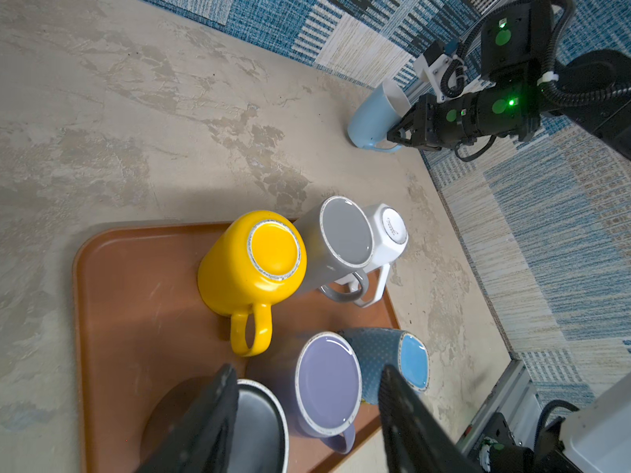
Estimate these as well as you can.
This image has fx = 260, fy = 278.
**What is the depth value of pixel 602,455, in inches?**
It's 12.6 inches away.

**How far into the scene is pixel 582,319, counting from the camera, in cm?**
Approximately 57.2 centimetres.

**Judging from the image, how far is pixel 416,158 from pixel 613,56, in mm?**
Looks like 467 millimetres.

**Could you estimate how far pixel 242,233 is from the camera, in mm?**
Roughly 220 millimetres.

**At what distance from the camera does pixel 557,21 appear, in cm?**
27.8 centimetres.

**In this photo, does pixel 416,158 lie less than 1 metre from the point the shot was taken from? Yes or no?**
yes

